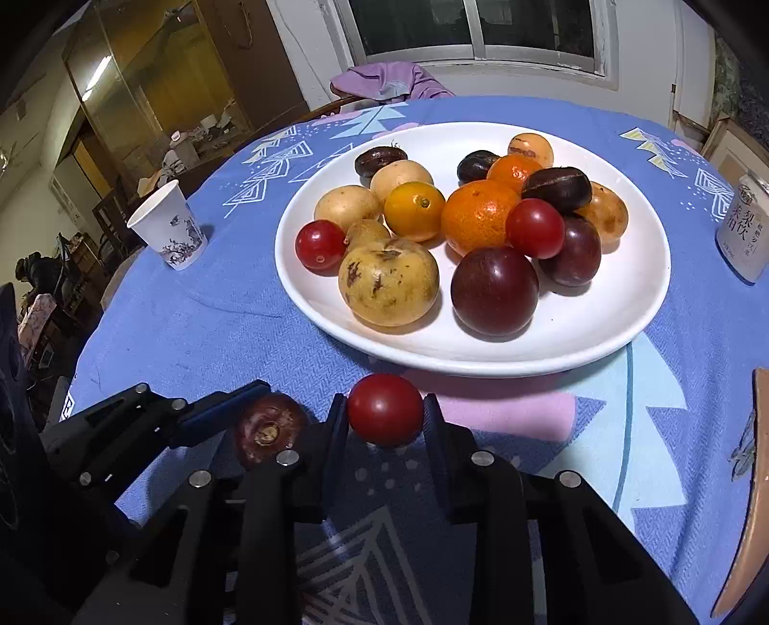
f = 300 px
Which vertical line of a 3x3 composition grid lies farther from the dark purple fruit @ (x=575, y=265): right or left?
Left
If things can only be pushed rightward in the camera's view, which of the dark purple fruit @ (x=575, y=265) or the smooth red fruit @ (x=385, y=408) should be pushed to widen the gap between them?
The dark purple fruit
